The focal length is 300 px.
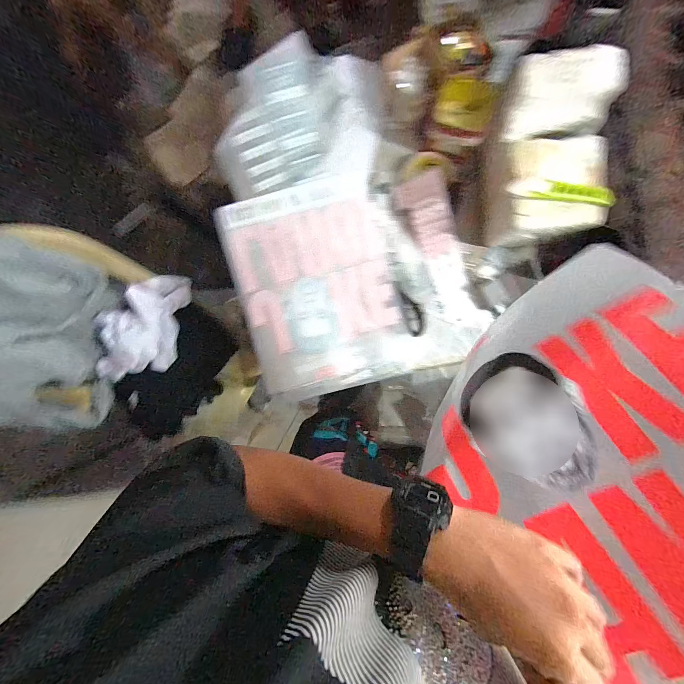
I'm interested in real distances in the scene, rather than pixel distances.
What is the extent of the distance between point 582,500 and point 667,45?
64.0 cm

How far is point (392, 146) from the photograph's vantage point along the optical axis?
558 millimetres

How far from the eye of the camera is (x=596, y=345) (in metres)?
0.275

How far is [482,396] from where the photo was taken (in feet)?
1.030

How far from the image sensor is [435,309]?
57.7cm

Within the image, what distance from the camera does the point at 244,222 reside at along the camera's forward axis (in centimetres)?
56.8

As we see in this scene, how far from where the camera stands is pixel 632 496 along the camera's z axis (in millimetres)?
240

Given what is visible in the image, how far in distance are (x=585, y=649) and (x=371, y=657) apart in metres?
0.132

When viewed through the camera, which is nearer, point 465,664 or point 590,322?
point 465,664

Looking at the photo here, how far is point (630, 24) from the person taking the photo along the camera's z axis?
0.445m

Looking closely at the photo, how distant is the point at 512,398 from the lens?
292 mm

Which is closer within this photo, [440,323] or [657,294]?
[657,294]

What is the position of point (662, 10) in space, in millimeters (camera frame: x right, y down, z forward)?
(452, -468, 418)

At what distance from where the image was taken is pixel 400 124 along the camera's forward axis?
0.550m

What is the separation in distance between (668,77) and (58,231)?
3.602 ft

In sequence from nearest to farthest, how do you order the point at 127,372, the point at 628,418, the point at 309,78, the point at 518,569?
the point at 518,569 → the point at 628,418 → the point at 309,78 → the point at 127,372

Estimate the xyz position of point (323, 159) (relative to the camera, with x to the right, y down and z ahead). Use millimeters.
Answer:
(-36, -348, 564)

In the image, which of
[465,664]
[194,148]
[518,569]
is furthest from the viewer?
[194,148]

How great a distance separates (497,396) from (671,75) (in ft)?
1.828

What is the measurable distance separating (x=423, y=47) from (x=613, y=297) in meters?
0.545

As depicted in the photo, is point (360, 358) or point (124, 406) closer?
point (360, 358)

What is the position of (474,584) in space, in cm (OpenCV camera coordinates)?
(8.6, 15.8, 19.3)

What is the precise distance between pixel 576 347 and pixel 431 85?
1.726ft
